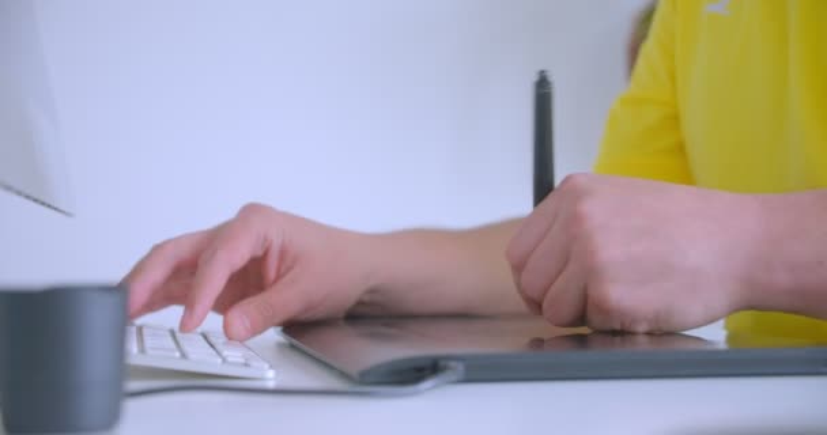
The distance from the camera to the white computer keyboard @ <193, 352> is five hundred forty-three millimetres.
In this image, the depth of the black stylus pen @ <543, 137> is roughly six hundred eighty-five millimetres.
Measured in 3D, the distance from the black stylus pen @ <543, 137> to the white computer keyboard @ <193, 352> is two hundred thirty-five millimetres.
